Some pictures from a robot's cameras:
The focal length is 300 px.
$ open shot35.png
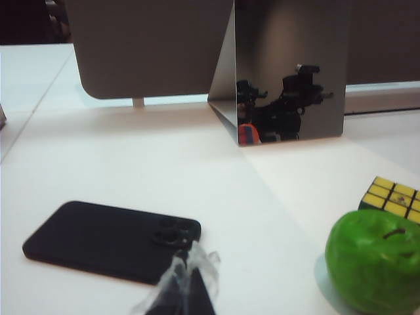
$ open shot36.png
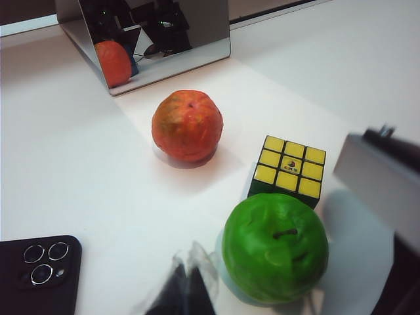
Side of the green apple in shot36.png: right.
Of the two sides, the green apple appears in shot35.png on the right.
